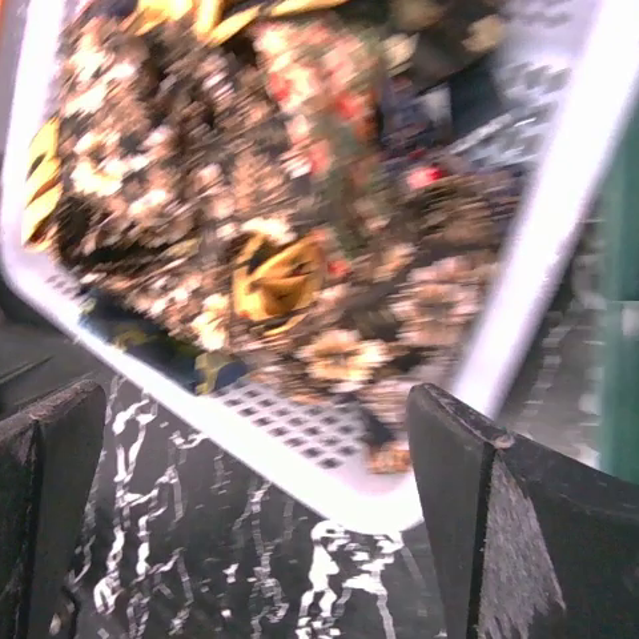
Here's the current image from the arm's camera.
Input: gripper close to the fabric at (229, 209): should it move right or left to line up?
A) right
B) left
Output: B) left
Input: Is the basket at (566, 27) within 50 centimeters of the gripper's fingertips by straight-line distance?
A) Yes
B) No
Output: A) Yes
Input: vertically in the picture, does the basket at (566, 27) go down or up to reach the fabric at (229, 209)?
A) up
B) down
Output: B) down
